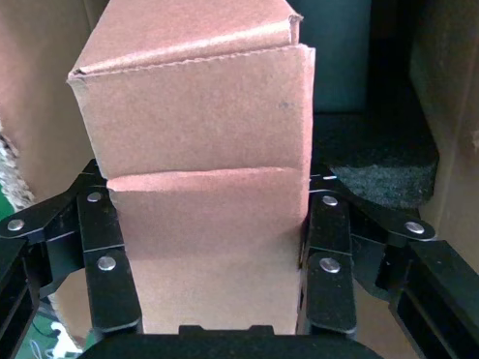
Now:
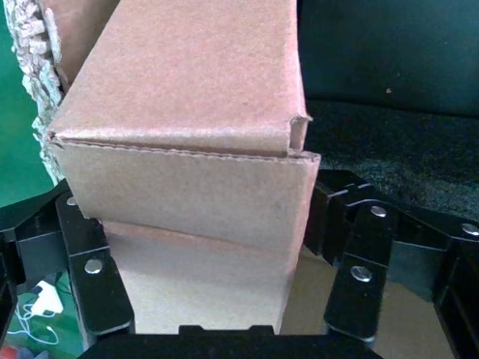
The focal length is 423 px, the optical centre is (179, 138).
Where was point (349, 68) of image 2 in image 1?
hidden
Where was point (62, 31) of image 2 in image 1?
[1, 111]
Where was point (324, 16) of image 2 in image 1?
hidden
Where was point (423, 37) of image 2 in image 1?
hidden
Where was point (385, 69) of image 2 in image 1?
hidden
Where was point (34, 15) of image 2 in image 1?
out of view
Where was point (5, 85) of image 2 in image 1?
out of view
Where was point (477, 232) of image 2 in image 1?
on the gripper
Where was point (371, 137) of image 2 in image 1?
hidden
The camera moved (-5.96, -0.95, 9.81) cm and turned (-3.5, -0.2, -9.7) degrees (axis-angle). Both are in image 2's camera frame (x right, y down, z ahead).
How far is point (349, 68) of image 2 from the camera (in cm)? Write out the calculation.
Same point in image 1: hidden, so can't triangulate
Depth ≈ 33.7 cm
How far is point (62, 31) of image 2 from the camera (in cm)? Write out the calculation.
Same point in image 1: (1, 111)
Lens distortion: small
Without the rotation = (1, 111) rotated by (3.5, 0.2, 9.7) degrees = (11, 55)
Disparity in x = 11 - 62 = -51 px
Pixels from centre = 11 - 179 = -168 px
Depth = (focal length · move right - pixels from centre · move ahead) / disparity = (423 · (-5.96) - (-168) · 9.81) / (-51) = (-2521.08 - (-1648.08)) / (-51) = -873 / (-51) = 17.1 cm
